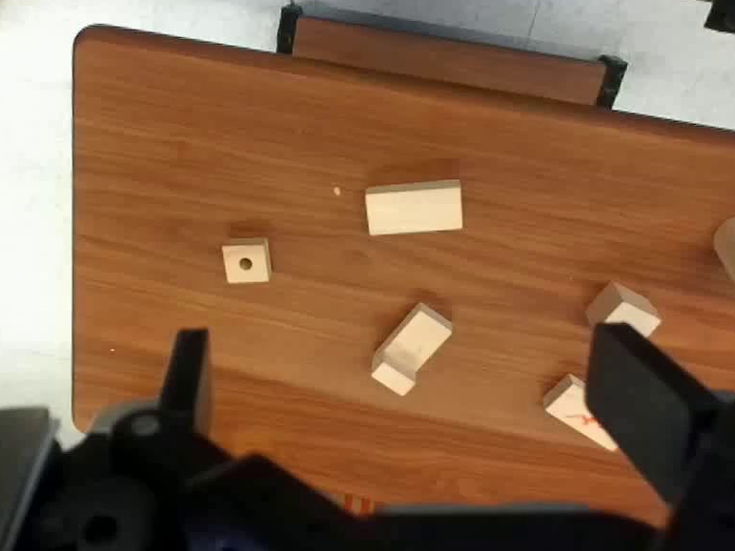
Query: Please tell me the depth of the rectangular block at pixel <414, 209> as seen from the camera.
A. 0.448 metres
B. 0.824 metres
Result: A
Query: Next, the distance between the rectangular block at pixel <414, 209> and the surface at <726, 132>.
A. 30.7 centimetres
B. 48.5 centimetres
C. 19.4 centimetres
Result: C
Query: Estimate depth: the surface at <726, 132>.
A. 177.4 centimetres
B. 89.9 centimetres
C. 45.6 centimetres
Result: C
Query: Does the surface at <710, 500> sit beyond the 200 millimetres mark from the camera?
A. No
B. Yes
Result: A
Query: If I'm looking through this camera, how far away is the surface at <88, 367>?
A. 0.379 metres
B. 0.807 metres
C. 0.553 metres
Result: C
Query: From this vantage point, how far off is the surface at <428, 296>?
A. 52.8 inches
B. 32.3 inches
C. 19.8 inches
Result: C
